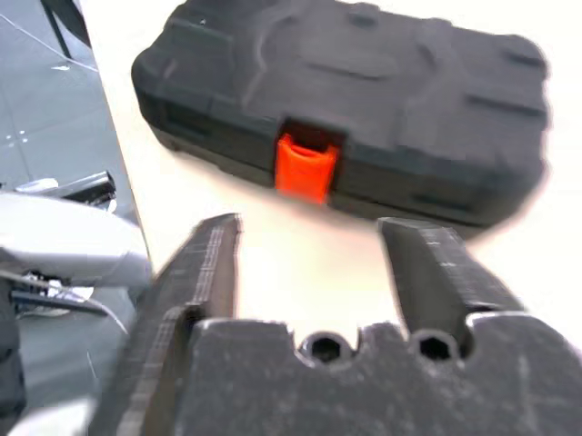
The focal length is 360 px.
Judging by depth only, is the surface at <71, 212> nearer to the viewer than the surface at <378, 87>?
no
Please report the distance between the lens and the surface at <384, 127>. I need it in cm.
18.0 cm
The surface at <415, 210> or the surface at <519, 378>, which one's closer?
the surface at <519, 378>
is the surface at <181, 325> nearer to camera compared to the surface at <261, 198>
yes
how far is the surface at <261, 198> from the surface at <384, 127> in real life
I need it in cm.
9.0 cm
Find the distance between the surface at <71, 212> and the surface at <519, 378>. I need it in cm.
48.3 cm
